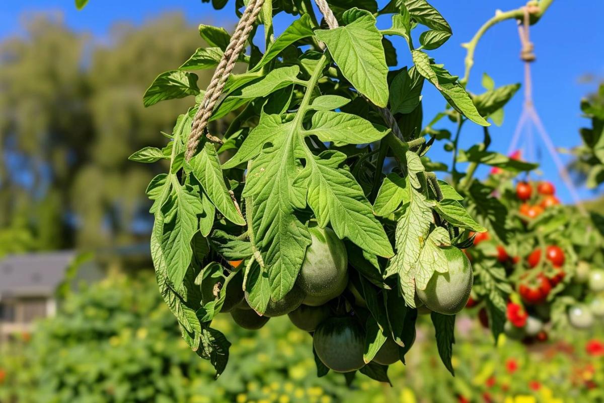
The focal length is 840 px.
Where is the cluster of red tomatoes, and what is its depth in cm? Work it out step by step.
Pixel: (540, 200)
Edge pixels: (519, 199), (555, 196)
Size in the image = √((555 - 519)² + (199 - 196)²) = 36 px
Real size ≈ 6.0 cm
Distance from the camera = focal length × real size / size in the image = 840 × 6.0 / 36 = 140.0 cm
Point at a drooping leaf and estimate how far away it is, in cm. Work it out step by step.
Pixel: (342, 202)
Edge pixels: (308, 159), (386, 257)
Size in the image = √((386 - 308)² + (257 - 159)²) = 125 px
Real size ≈ 9.5 cm
Distance from the camera = focal length × real size / size in the image = 840 × 9.5 / 125 = 63.8 cm
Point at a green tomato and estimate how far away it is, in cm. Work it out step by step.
Pixel: (323, 267)
Edge pixels: (319, 305), (327, 227)
Size in the image = √((327 - 319)² + (305 - 227)²) = 78 px
Real size ≈ 6.1 cm
Distance from the camera = focal length × real size / size in the image = 840 × 6.1 / 78 = 65.7 cm
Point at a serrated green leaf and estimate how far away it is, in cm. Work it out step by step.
Pixel: (278, 210)
Edge pixels: (281, 298), (282, 124)
Size in the image = √((282 - 281)² + (298 - 124)²) = 174 px
Real size ≈ 13.2 cm
Distance from the camera = focal length × real size / size in the image = 840 × 13.2 / 174 = 63.7 cm
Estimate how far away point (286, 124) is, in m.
0.669
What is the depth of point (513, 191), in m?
1.396
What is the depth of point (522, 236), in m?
1.320
